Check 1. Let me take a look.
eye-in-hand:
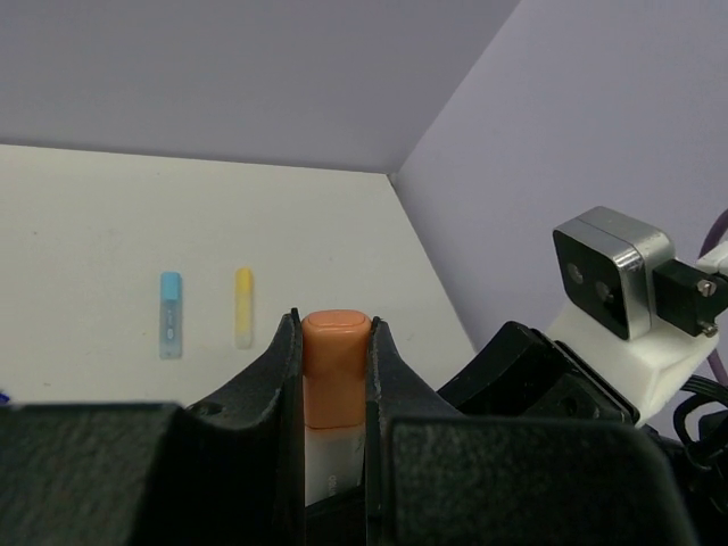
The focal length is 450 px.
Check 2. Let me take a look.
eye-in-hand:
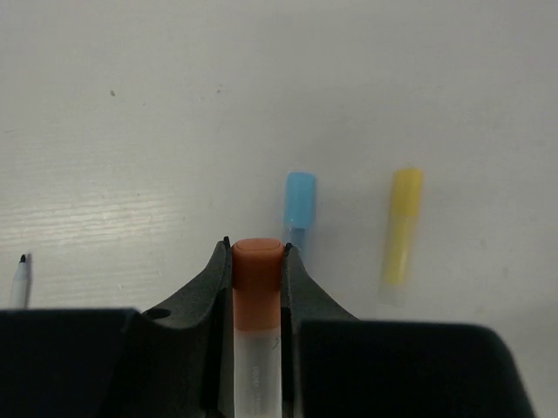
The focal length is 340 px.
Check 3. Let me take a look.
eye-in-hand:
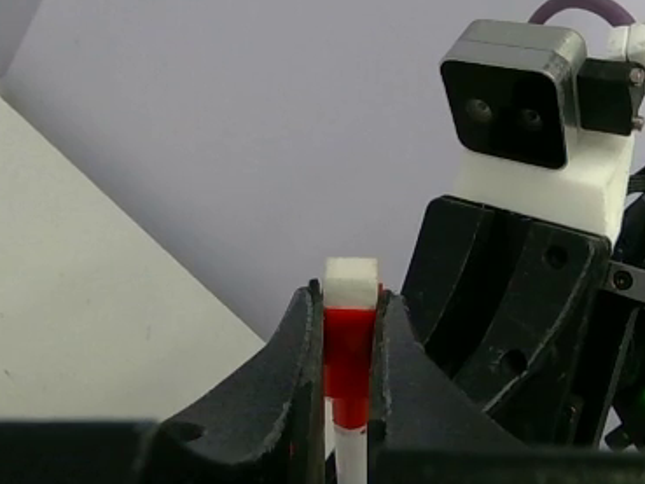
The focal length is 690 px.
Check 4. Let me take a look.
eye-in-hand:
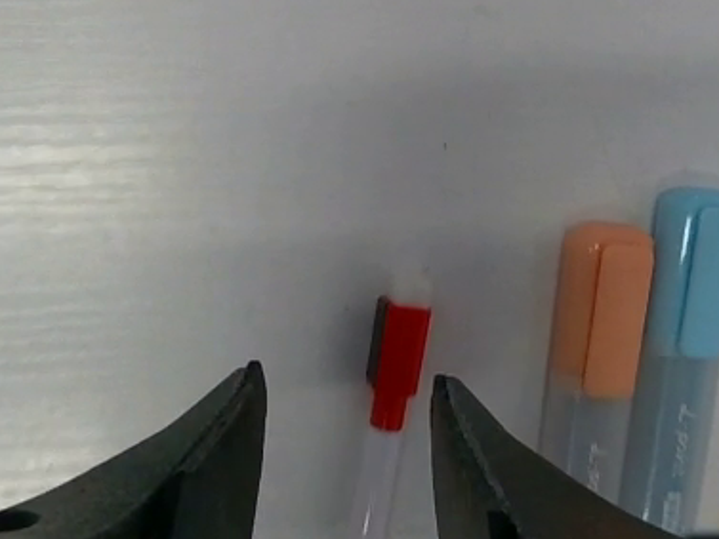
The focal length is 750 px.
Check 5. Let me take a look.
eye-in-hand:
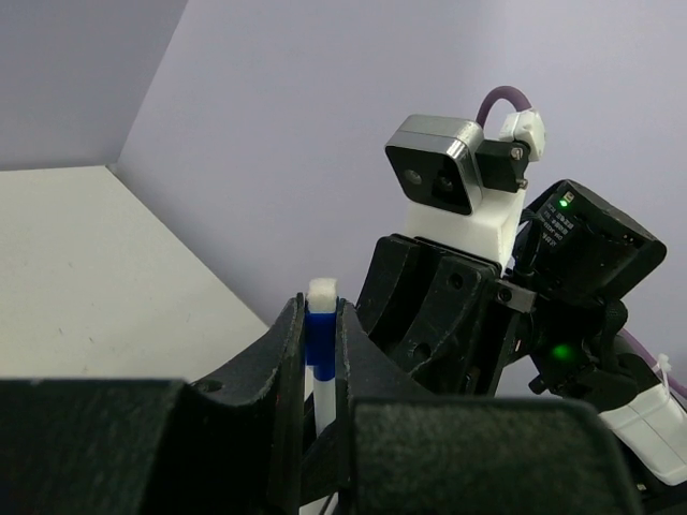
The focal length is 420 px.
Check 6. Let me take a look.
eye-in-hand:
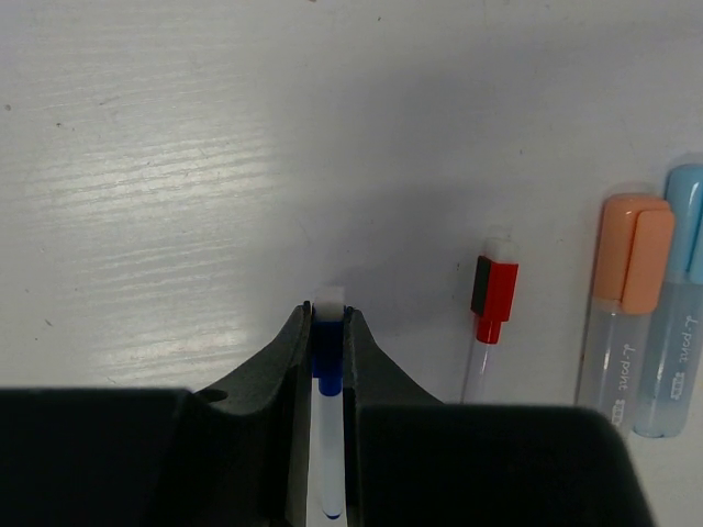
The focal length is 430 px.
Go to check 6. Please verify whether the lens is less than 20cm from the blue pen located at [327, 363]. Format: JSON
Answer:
{"result": true}
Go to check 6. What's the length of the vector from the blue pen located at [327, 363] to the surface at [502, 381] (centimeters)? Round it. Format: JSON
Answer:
{"result_cm": 9}
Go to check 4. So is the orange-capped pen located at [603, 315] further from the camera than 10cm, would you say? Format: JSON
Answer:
{"result": true}
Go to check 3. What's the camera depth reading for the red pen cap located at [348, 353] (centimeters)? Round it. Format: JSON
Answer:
{"result_cm": 11}
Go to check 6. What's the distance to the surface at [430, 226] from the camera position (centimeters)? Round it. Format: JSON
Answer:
{"result_cm": 17}
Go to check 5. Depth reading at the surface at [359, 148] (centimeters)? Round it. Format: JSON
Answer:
{"result_cm": 67}
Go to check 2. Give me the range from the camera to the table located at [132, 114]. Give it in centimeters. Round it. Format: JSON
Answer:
{"result_cm": 26}
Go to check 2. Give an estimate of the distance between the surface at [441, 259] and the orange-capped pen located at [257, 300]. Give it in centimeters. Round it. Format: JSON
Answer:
{"result_cm": 23}
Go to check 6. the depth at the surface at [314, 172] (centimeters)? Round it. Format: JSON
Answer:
{"result_cm": 16}
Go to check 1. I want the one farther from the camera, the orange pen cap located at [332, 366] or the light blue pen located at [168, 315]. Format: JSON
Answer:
{"result": "light blue pen"}
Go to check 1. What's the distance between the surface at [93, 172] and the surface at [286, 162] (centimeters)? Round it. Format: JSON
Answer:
{"result_cm": 31}
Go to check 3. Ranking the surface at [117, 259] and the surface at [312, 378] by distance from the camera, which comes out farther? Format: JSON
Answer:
{"result": "surface at [117, 259]"}
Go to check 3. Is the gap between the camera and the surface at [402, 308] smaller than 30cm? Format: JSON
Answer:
{"result": true}
